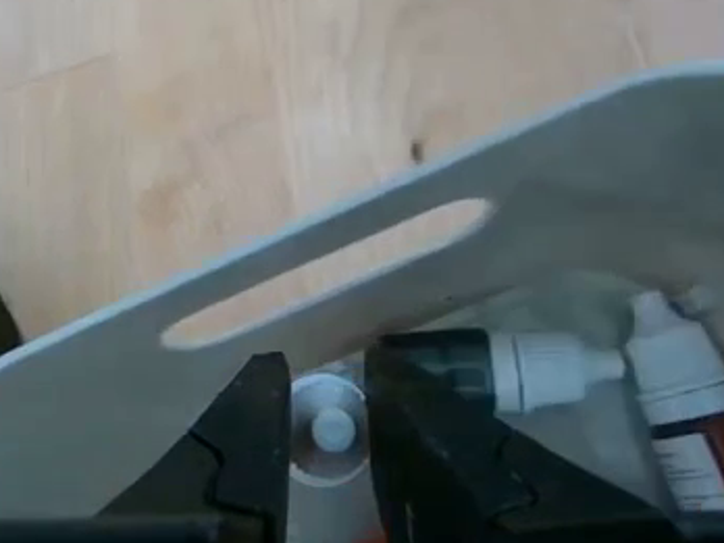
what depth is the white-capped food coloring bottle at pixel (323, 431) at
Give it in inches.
It's 3.9 inches away.
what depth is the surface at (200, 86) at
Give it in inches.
It's 7.5 inches away.
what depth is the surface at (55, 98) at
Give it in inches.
It's 7.8 inches away.
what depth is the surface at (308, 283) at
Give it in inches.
It's 6.7 inches away.
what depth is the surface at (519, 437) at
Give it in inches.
It's 3.1 inches away.
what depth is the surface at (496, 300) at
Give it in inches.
It's 6.1 inches away.
